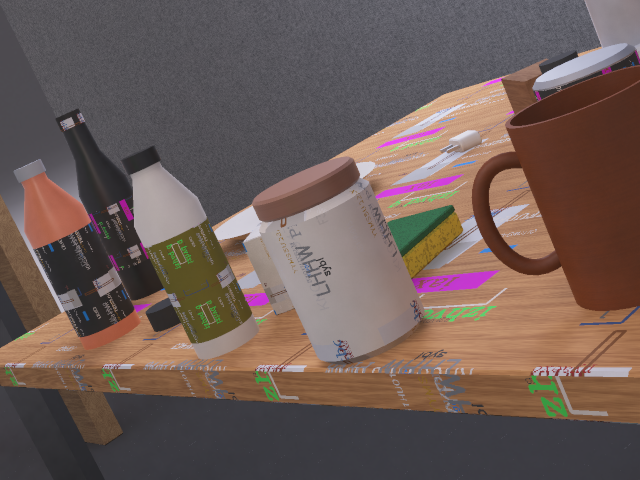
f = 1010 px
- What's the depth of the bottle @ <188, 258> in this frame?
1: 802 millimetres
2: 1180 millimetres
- 1
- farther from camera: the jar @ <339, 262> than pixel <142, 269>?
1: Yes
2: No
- 2
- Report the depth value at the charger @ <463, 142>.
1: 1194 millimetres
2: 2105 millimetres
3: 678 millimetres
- 1
